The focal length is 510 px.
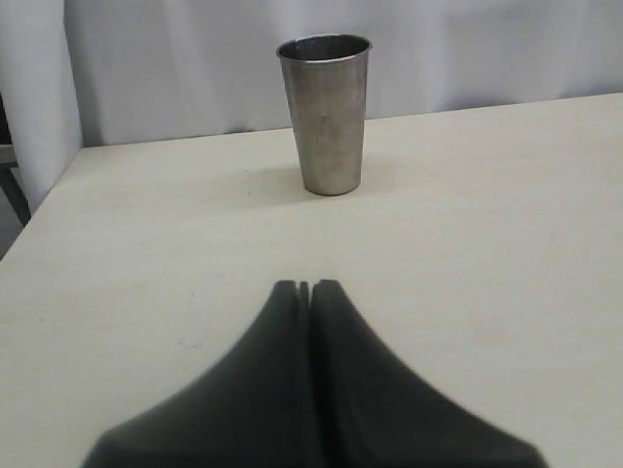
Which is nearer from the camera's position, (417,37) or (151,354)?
(151,354)

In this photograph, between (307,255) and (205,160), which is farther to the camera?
(205,160)

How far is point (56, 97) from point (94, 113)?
77mm

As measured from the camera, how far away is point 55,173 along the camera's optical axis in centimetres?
59.6

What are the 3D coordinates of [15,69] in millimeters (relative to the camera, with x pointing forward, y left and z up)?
(519, 302, 168)

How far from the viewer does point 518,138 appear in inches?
23.12

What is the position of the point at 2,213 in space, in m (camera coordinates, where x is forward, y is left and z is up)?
(0.787, 0.469, 0.032)

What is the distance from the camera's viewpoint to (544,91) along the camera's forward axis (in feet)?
2.20

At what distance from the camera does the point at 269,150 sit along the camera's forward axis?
0.62 metres

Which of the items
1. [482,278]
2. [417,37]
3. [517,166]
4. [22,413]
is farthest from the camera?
[417,37]

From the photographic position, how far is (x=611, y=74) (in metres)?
0.66

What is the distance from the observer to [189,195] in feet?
1.79

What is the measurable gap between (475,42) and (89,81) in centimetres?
47.6

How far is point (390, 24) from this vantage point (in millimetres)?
606

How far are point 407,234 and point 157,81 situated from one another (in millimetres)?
376

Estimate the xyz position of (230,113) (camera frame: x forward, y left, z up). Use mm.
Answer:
(657, 105, 156)

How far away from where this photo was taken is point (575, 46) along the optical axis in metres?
0.64

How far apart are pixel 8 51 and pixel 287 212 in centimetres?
32.2

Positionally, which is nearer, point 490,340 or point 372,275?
point 490,340

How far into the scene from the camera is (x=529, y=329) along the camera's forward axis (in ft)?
1.15

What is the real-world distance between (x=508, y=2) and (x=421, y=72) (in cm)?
12.5

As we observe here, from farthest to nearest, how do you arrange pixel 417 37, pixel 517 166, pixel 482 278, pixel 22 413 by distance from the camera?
pixel 417 37
pixel 517 166
pixel 482 278
pixel 22 413

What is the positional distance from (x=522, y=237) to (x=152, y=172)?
407 millimetres
